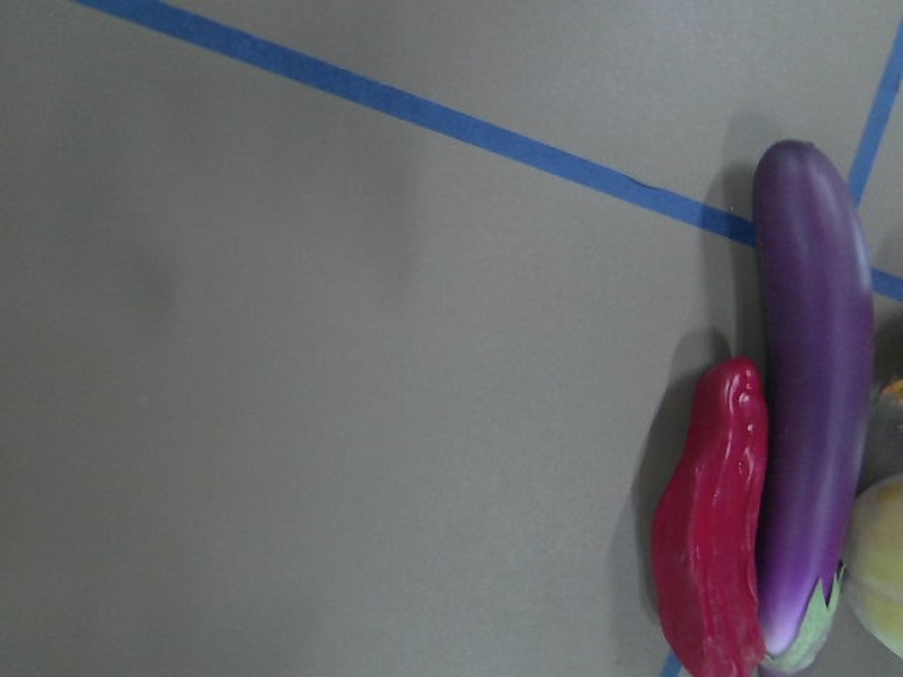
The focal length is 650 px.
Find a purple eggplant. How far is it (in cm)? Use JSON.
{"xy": [813, 257], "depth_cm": 25.3}
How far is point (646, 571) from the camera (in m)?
0.30
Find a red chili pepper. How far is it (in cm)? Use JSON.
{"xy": [707, 514], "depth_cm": 26.8}
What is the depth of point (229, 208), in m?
0.24
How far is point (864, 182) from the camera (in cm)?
28.6
